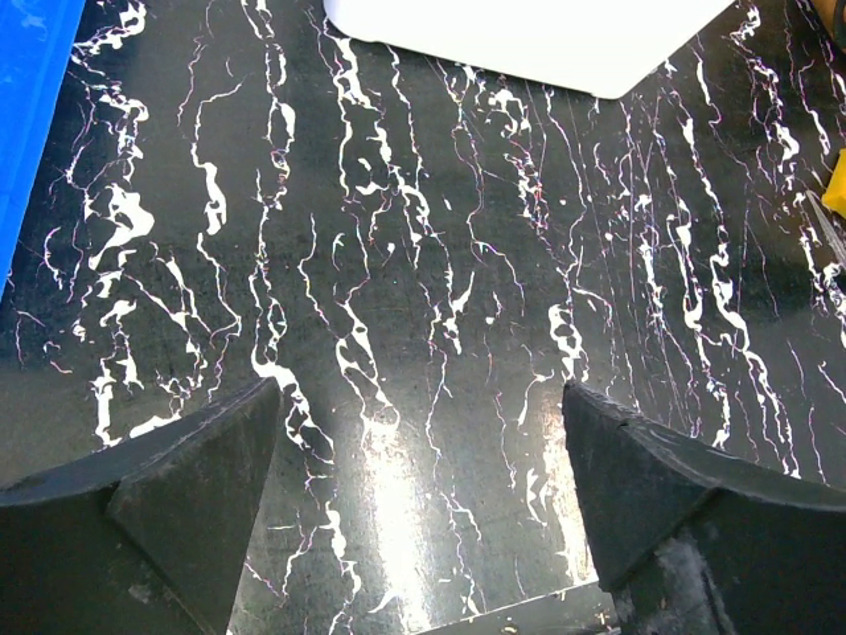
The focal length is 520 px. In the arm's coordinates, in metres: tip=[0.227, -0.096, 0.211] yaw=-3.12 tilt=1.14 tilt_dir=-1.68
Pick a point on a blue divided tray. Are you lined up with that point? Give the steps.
Blue divided tray: at (36, 27)
Where the gripper would land if lowered straight down: (337, 425)
Gap right in the picture ≈ -0.207 m
Gap up in the picture ≈ 0.242 m
Picture right, in the arm's axes = (cos(yaw), sin(yaw)) = (cos(-3.12), sin(-3.12)) = (-1.000, -0.022)
Picture up, in the arm's axes = (-sin(yaw), cos(yaw)) = (0.022, -1.000)
Move = gap right × picture right + gap up × picture up = -0.207 × (-1.000, -0.022) + 0.242 × (0.022, -1.000) = (0.212, -0.237) m
Goal = tip + move = (0.227, -0.096) + (0.212, -0.237) = (0.439, -0.333) m
Distance to move = √(0.212² + (-0.237)²) = 0.318 m
Lined up (within 0.02 m)? 0.318 ≥ 0.02, so no
